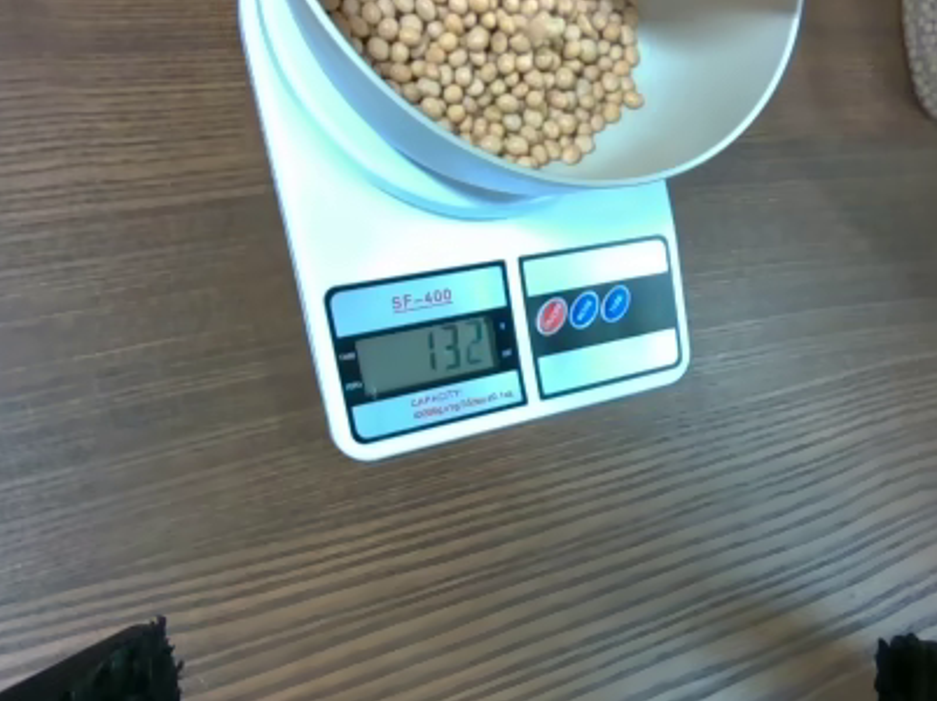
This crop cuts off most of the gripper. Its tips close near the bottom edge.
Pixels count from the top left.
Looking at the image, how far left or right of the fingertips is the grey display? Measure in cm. Left: 4.4 centimetres
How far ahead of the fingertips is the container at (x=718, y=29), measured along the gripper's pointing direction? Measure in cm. About 22.1 centimetres
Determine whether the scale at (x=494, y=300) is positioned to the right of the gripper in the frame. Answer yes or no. No
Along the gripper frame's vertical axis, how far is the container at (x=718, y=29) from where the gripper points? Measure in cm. Up: 7.4 centimetres
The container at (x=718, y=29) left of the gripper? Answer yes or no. No
